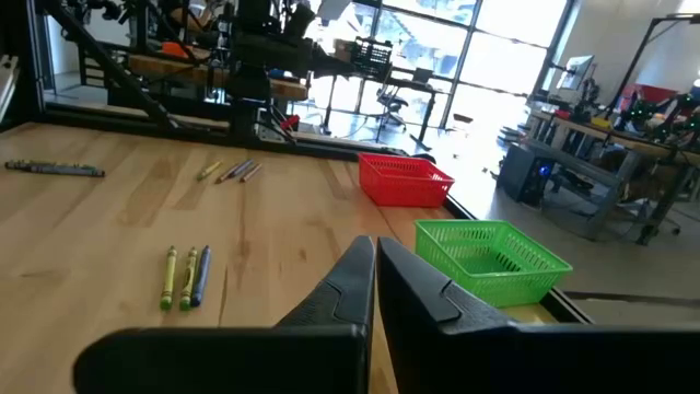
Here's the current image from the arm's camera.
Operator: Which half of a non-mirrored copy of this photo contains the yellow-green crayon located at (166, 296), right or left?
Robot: left
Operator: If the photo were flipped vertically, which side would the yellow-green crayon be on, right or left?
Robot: left
